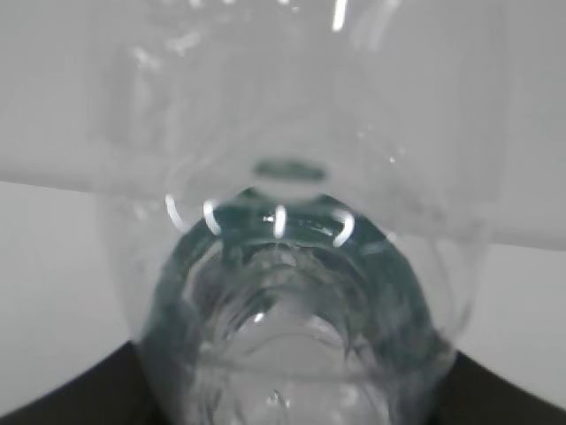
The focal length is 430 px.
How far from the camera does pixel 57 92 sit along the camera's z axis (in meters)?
0.38

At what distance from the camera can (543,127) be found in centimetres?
34.2

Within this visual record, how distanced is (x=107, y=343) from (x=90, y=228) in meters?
0.13

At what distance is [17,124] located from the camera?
1.297 feet

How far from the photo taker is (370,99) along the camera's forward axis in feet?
1.13

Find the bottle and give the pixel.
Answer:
[292,292]

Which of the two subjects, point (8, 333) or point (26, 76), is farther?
point (26, 76)

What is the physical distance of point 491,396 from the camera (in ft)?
0.21

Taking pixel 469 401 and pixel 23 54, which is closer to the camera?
pixel 469 401

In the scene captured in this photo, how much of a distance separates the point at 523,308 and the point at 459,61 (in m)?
0.18

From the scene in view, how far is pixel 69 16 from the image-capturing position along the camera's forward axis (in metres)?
0.34

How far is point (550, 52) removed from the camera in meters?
0.31

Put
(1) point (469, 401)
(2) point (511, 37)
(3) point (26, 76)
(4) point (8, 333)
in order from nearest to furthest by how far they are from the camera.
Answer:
(1) point (469, 401) → (4) point (8, 333) → (2) point (511, 37) → (3) point (26, 76)

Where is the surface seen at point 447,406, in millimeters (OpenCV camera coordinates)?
(23, 29, 62)

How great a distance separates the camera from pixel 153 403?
0.208ft

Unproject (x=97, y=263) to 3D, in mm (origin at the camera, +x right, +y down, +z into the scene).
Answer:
(-137, 49, 319)

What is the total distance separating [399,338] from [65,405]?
0.06 m

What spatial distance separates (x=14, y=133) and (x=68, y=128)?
53 mm
